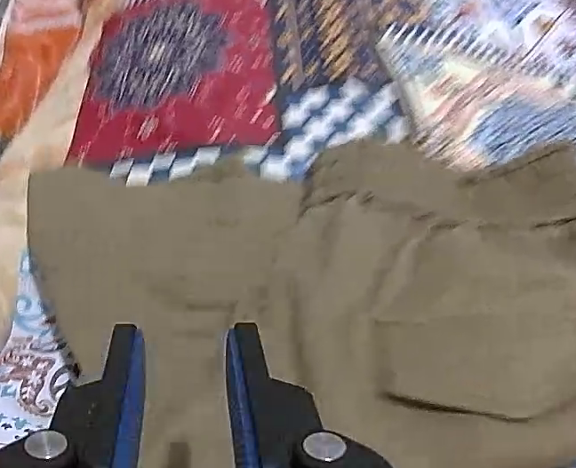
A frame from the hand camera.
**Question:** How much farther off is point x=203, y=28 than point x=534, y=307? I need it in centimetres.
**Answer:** 16.6 cm behind.

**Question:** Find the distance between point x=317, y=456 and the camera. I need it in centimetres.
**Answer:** It's 7.6 cm away.

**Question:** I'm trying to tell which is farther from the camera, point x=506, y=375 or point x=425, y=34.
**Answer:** Farther: point x=425, y=34

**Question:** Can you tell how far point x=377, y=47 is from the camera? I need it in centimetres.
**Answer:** 40.8 cm from the camera.

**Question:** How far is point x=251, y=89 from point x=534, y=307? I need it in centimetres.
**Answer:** Close to 24.2 cm.

